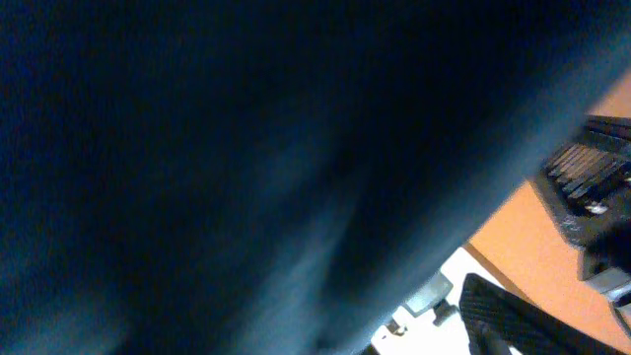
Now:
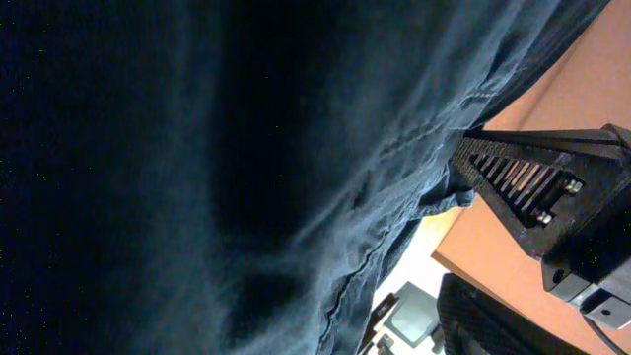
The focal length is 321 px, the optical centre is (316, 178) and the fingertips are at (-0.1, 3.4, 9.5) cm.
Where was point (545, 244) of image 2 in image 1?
[591, 233]
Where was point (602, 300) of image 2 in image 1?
out of view
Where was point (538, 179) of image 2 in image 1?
[597, 168]
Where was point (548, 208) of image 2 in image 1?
[600, 198]
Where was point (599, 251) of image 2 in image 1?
out of view
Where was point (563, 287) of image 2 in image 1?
[600, 279]
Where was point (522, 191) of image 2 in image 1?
[574, 178]
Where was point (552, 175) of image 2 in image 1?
[614, 165]
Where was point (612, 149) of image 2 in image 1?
out of view
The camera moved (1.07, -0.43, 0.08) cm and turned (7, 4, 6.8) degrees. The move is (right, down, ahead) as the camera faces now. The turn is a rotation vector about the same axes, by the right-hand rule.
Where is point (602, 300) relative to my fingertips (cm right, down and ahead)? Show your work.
In image 1: out of view, so can't triangulate
Depth by eye ~ 14.3 cm
Right of the camera ~ 12.9 cm
Down from the camera ~ 5.5 cm
From the fingertips = (right, down, depth) - fingertips = (12.9, 5.5, 14.3) - (-0.1, 3.4, 9.5) = (13.0, 2.1, 4.8) cm
Is that point where the fingertips would close? no
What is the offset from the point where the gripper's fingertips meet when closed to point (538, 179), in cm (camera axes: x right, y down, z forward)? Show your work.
In image 1: (597, 168)
Lens distortion: small
With the camera's turn undone = (597, 168) rotated by (-7, -4, -6.8) degrees = (558, 177)
Disparity in x = 558 - 538 = 20 px
Pixels from centre = 558 - 316 = 242 px
Depth = (focal length * move right - pixels from centre * move ahead) / disparity = (321 * 1.07 - 242 * 0.08) / 20 = (343.47 - 19.36) / 20 = 324.11 / 20 = 16.2 cm
Right of the camera = (x - centre x) * depth / focal length = (538 - 316) * 16.2 / 321 = 11.2 cm
Down from the camera = (y - centre y) * depth / focal length = (179 - 178) * 16.2 / 321 = 0.1 cm
From the fingertips = (right, down, depth) - fingertips = (11.2, 0.1, 16.2) - (-0.1, 3.4, 9.5) = (11.3, -3.3, 6.7) cm
Is that point where the fingertips would close? no
